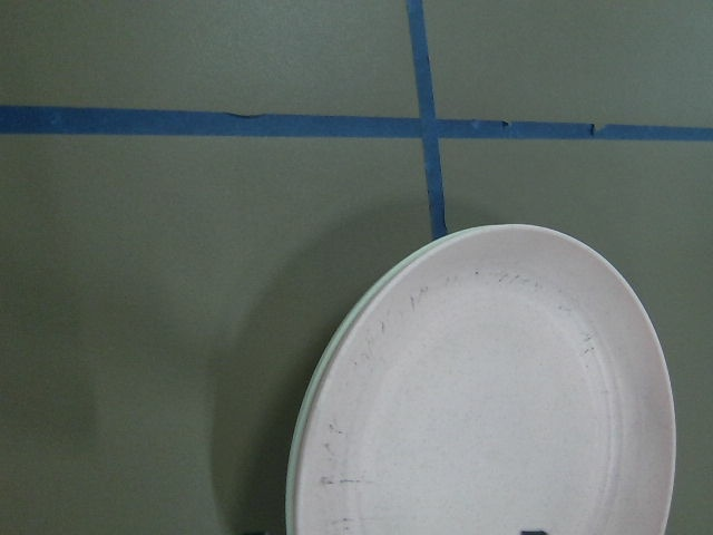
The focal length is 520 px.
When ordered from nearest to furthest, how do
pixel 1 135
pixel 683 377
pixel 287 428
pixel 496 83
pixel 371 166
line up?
1. pixel 1 135
2. pixel 287 428
3. pixel 371 166
4. pixel 496 83
5. pixel 683 377

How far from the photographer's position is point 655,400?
11.61 inches

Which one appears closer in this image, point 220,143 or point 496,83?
point 220,143

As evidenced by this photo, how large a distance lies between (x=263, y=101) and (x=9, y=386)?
0.476 ft

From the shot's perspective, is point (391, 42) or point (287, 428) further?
point (391, 42)

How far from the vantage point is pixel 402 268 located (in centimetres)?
21.7

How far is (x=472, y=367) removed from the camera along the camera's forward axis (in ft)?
0.831

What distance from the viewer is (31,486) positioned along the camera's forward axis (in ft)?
0.595

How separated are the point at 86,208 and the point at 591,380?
0.866 feet

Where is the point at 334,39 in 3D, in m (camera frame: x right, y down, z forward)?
(-0.010, -0.106, 0.238)

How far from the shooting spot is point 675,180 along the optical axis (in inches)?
13.86

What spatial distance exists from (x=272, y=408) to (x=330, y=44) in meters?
0.165

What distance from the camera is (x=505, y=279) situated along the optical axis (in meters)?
0.257

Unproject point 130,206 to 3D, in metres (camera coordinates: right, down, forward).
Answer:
(-0.086, -0.024, 0.198)

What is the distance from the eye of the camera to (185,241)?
8.14 inches

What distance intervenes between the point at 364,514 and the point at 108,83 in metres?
0.203

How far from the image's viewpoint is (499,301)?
0.852ft

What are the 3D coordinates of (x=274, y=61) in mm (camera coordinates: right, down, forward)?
(-36, -91, 225)

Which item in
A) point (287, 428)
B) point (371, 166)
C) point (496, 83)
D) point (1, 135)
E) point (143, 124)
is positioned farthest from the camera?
point (496, 83)

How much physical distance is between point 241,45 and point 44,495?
189mm

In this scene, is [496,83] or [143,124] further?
[496,83]

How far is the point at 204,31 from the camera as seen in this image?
0.695 ft

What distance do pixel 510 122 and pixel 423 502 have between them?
202 millimetres
